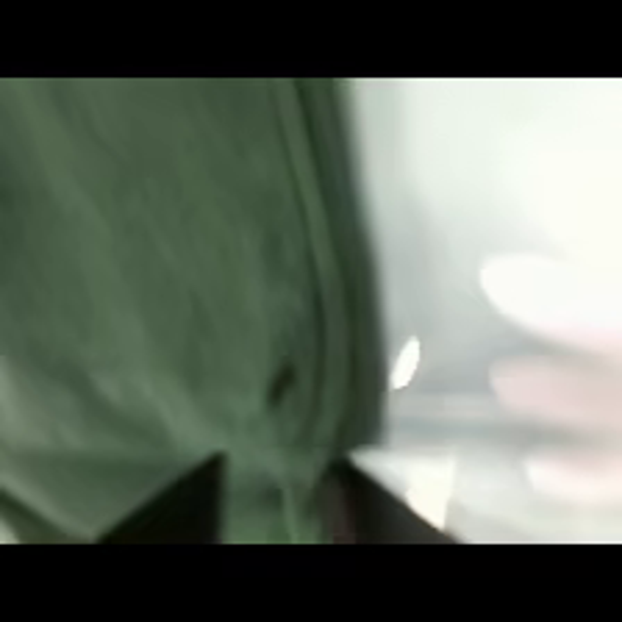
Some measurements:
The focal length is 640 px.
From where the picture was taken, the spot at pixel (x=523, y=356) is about 13.6 centimetres away.
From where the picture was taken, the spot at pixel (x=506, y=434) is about 15.1 centimetres away.
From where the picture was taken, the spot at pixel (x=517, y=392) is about 14.2 centimetres away.
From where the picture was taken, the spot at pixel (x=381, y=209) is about 13.1 centimetres away.
